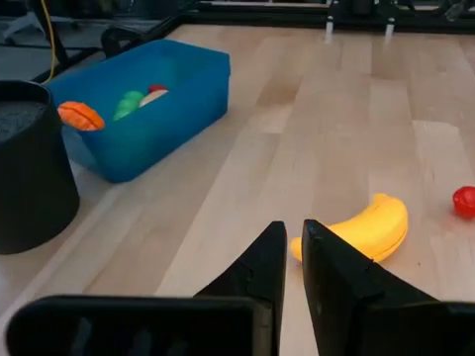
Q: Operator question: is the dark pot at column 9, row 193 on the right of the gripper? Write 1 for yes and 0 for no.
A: 0
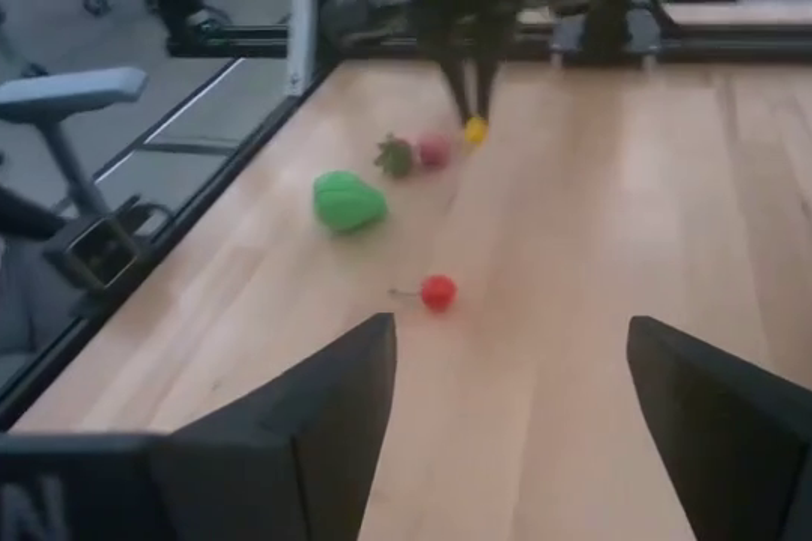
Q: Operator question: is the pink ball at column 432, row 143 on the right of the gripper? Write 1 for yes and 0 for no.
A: 0
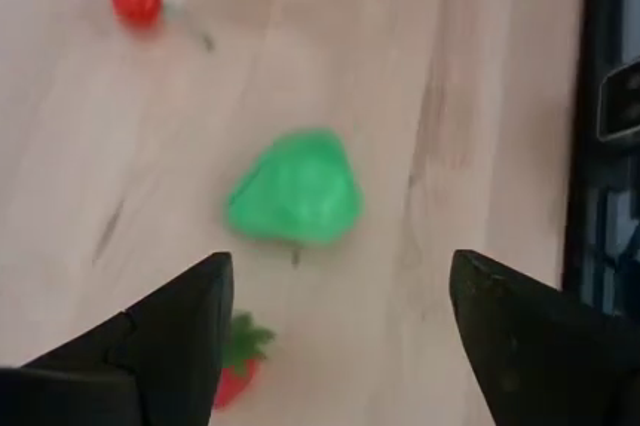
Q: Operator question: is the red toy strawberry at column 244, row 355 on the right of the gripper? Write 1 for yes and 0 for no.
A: 0
